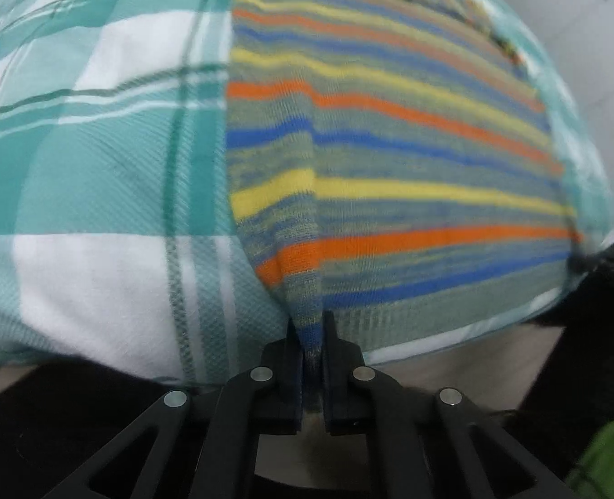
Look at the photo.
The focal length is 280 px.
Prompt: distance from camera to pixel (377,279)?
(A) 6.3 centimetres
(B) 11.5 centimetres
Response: (B) 11.5 centimetres

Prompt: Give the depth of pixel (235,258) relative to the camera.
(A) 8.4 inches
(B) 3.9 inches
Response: (B) 3.9 inches

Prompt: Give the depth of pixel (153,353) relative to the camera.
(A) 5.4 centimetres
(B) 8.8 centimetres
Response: (B) 8.8 centimetres

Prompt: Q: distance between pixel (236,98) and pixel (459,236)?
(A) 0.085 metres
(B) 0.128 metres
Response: (B) 0.128 metres

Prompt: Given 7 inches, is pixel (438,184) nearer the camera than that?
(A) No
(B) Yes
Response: (B) Yes

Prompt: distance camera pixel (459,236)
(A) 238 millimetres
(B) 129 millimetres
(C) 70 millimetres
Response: (B) 129 millimetres

